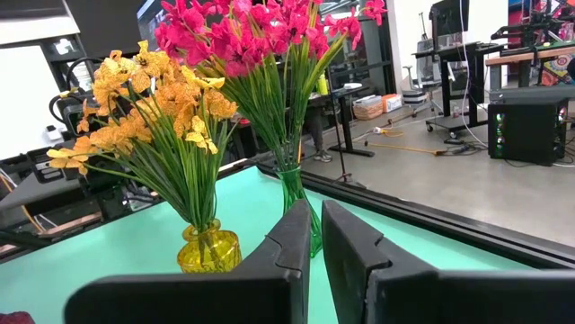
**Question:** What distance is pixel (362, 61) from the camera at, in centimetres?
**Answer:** 442.9 cm.

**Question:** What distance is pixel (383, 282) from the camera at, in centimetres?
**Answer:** 5.4 cm.

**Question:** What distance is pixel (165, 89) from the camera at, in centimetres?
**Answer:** 26.9 cm.

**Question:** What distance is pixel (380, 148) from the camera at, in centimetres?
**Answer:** 344.5 cm.

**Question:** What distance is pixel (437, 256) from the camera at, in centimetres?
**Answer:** 35.1 cm.

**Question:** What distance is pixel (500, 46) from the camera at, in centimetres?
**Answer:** 254.2 cm.

